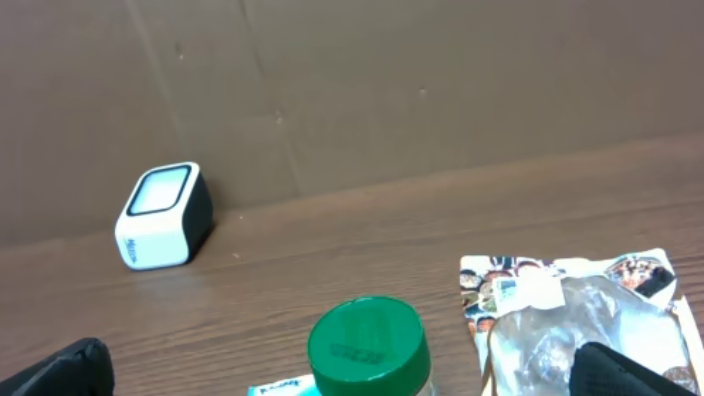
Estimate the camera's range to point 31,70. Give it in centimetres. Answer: 61.3
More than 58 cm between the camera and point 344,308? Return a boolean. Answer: False
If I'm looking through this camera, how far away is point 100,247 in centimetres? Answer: 65.3
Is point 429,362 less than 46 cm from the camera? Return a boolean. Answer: True
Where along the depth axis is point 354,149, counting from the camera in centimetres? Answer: 61.6
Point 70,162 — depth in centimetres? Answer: 67.0
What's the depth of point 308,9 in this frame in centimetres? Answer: 54.3
